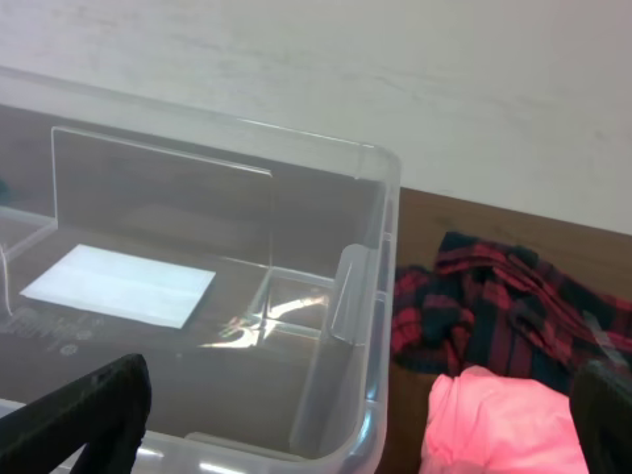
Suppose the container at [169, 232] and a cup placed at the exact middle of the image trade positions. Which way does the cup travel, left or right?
left
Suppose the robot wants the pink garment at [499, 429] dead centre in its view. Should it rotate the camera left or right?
right
